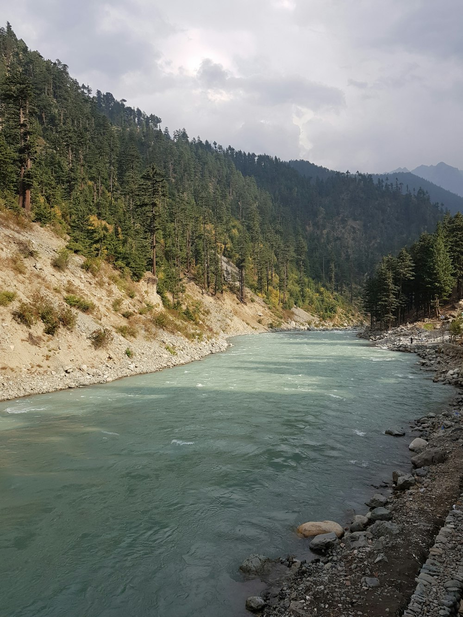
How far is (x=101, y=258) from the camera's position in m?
39.1

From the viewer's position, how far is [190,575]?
23.5ft

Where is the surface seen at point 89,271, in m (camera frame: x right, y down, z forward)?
(-15.00, -3.90, 35.72)

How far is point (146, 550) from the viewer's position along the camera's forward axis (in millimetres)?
7863

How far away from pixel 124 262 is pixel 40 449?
101 feet

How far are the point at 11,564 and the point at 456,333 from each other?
41.4 m

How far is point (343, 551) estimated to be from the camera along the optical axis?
7516mm

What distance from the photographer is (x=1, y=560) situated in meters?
7.50

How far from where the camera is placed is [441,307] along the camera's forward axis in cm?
6341

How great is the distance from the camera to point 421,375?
2819cm

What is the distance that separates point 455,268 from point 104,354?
63.8m

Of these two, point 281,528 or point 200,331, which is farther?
point 200,331

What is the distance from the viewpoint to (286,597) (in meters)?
6.29

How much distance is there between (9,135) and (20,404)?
3745 centimetres

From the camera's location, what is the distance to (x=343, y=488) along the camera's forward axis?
10.6 meters

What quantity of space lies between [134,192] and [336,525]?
68.6 metres

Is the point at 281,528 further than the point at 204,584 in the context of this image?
Yes

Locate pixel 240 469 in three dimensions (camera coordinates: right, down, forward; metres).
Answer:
(0.32, 5.63, 11.84)

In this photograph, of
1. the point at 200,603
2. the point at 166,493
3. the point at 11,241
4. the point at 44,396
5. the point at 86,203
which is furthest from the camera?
the point at 86,203

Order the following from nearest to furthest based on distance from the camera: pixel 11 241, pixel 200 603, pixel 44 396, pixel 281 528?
pixel 200 603, pixel 281 528, pixel 44 396, pixel 11 241

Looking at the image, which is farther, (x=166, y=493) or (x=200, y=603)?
(x=166, y=493)

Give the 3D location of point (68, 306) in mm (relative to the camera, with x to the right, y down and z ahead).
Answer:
(-13858, -158, 28859)

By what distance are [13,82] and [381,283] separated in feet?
219
